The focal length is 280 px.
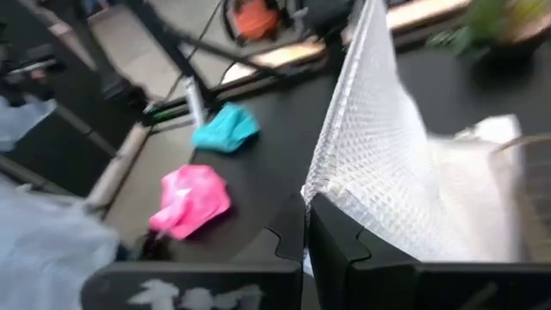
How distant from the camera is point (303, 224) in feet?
0.254

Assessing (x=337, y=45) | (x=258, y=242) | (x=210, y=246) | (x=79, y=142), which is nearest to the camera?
(x=258, y=242)

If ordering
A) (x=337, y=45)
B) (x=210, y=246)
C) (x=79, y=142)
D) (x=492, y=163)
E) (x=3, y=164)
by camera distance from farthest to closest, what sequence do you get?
(x=79, y=142) > (x=3, y=164) > (x=337, y=45) > (x=210, y=246) > (x=492, y=163)

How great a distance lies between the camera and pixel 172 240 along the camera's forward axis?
54.3cm

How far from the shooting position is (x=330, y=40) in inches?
24.52

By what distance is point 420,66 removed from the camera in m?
0.551

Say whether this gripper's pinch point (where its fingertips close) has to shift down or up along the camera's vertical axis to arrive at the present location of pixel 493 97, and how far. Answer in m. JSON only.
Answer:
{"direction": "up", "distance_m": 0.115}

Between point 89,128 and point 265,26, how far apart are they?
1884 mm

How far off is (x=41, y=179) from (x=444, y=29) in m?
2.660

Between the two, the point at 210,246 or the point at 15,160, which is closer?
the point at 210,246

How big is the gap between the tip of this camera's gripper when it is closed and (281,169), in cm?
43.0

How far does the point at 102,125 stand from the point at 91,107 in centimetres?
18.0

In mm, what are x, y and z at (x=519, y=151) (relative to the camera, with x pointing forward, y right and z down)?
(367, 323, -8)

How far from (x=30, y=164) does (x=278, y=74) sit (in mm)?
2308

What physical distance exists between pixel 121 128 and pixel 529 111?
306.9 centimetres

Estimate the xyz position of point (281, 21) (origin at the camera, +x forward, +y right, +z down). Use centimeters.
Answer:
(269.8, 4.4, -132.0)

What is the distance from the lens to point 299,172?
51.7 cm

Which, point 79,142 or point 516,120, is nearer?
point 516,120

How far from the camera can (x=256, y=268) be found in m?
0.035

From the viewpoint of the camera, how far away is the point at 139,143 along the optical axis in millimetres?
2720

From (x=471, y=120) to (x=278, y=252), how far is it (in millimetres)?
490

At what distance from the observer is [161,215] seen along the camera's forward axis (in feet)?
1.708

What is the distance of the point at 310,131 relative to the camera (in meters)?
0.570

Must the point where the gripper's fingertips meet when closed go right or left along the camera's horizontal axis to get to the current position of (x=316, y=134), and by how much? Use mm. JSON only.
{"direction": "right", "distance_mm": 69}

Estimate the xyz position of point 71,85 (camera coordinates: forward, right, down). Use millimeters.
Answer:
(2401, -1789, -628)

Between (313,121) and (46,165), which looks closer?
(313,121)

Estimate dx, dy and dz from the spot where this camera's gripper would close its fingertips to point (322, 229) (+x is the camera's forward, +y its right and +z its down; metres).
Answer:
(-0.032, 0.002, 0.001)
